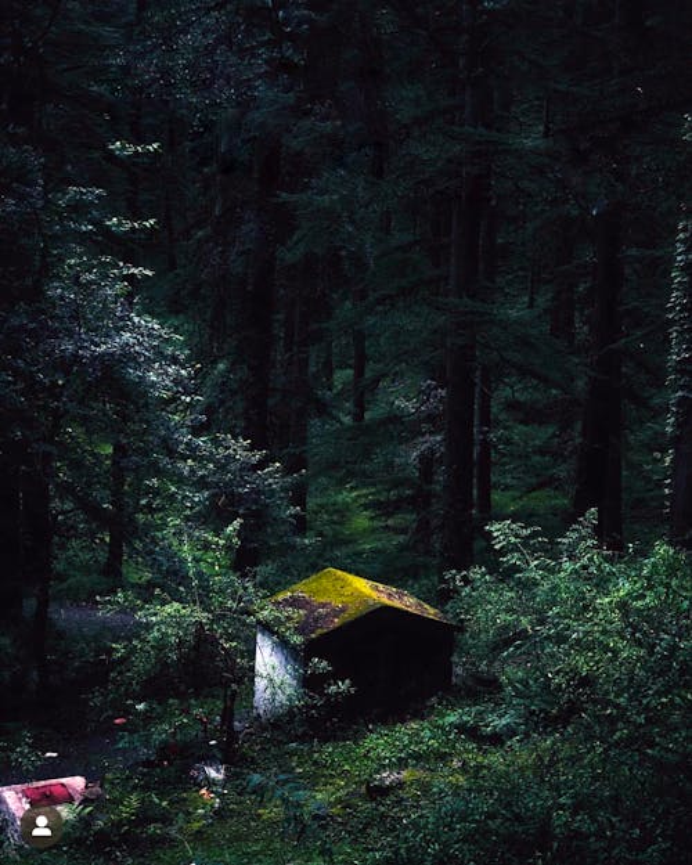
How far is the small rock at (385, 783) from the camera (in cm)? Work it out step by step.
Opposite edges: (365, 791), (404, 777)
Actual size ≈ 40.4 cm
Size in the image = √((404 - 365)² + (791 - 777)²) = 41 px
Focal length ≈ 860 px
Depth = focal length · actual size / size in the image = 860 · 40.4 / 41 = 847.4 cm
